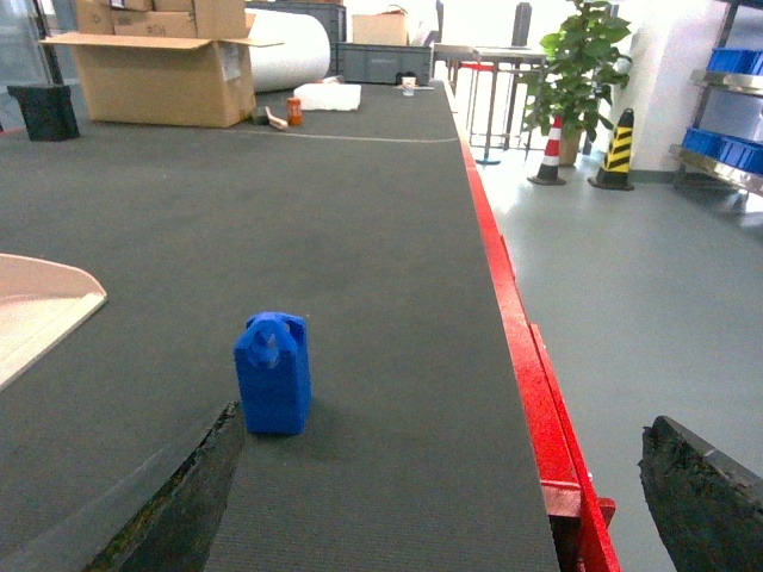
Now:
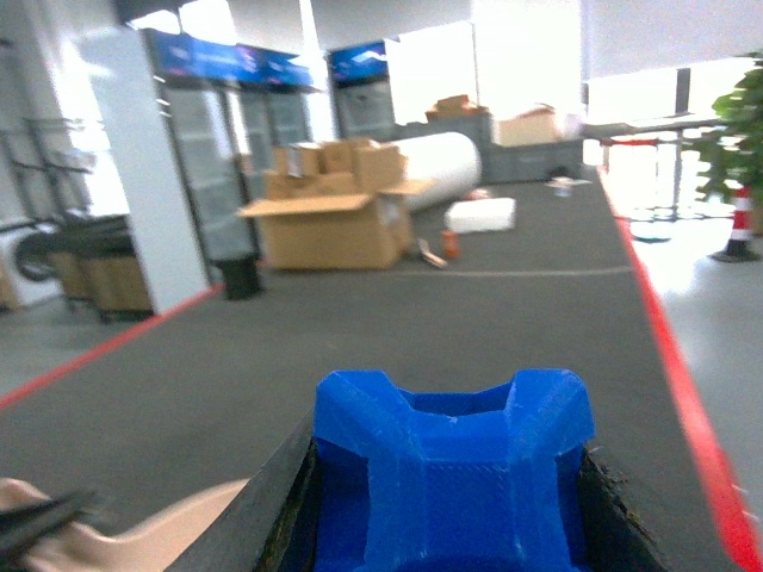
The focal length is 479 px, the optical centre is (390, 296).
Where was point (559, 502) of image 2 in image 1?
on the gripper
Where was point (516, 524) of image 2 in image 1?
on the gripper
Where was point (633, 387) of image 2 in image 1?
[443, 205]
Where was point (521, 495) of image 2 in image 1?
on the gripper
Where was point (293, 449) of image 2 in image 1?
on the gripper
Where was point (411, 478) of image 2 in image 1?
moved
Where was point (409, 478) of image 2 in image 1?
moved
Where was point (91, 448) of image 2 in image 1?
out of view
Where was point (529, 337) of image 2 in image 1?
[362, 176]
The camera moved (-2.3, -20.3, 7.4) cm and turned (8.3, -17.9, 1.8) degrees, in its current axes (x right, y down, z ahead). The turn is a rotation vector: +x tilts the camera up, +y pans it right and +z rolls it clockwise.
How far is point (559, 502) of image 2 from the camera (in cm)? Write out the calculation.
Match in image 1: it moves with the camera, so can't triangulate
Depth by eye ≈ 7.6 cm
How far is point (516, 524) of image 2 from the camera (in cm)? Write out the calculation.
Match in image 1: it moves with the camera, so can't triangulate
Depth by eye ≈ 6.3 cm
